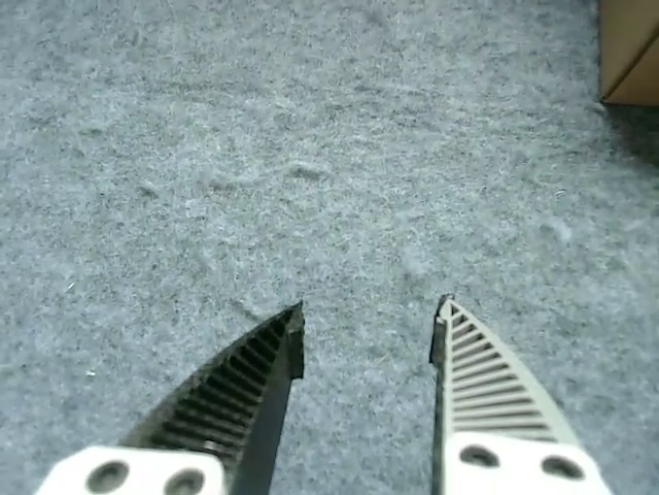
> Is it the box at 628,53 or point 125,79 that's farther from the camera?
Point 125,79
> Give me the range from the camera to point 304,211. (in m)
Approx. 0.181 m
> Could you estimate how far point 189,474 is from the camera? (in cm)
Approx. 7.3 cm
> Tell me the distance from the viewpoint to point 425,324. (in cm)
Approx. 16.3 cm
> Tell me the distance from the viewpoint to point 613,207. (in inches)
Approx. 6.6 in
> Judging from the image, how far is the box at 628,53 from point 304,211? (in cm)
Approx. 12.4 cm
